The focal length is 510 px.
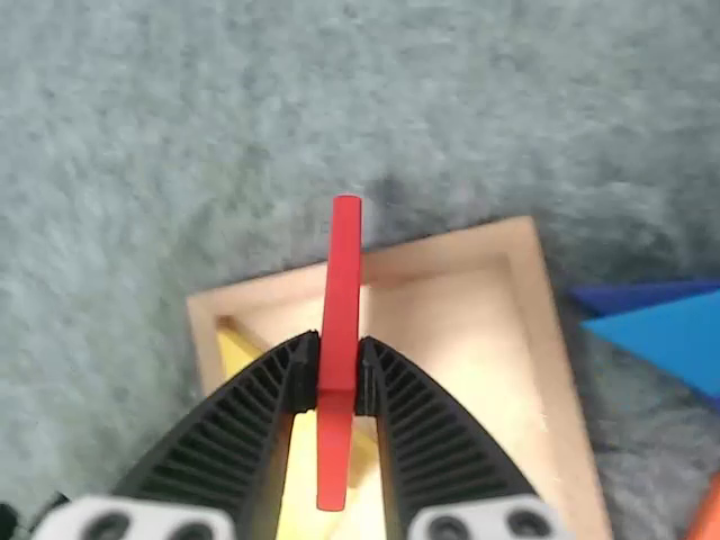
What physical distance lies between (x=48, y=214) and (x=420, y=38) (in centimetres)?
16.9

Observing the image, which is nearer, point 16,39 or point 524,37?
point 524,37

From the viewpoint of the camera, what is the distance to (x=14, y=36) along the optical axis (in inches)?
9.03

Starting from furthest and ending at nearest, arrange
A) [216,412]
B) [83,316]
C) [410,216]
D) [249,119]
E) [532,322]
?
[83,316] > [249,119] > [410,216] > [532,322] > [216,412]

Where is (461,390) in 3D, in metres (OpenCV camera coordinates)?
(0.029, 0.038, 0.159)

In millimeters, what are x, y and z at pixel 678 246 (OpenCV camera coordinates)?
(87, -7, 143)

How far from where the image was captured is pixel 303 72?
0.18 metres

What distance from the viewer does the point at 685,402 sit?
0.14m

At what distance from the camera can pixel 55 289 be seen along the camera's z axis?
21.6cm

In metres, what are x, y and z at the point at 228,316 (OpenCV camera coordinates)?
(-0.051, 0.017, 0.183)

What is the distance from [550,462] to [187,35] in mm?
199

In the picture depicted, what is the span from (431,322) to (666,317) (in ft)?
0.21

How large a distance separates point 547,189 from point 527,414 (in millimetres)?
68

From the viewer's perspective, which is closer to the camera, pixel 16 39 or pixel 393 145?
pixel 393 145

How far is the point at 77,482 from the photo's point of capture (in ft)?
0.69

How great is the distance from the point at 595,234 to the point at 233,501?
12.2 cm

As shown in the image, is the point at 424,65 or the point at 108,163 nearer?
the point at 424,65

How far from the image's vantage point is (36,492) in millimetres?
218

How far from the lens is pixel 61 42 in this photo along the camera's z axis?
0.22 m

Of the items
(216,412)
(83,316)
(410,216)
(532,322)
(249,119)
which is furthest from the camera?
(83,316)

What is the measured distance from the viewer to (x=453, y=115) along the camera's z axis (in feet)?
0.54

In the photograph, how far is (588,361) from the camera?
0.493 feet

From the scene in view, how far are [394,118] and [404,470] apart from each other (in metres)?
0.12
